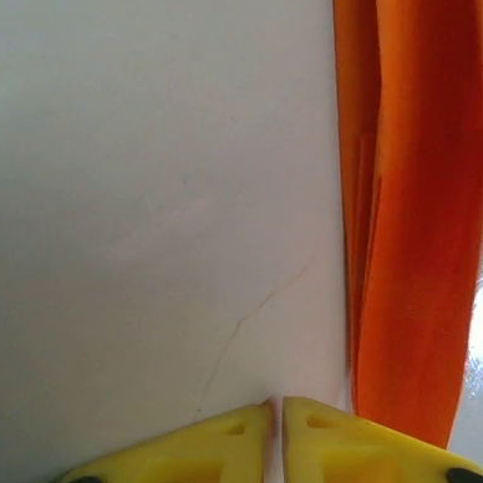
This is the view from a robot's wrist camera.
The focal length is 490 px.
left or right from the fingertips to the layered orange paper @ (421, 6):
Right
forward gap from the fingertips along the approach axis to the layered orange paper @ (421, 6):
0.024 m
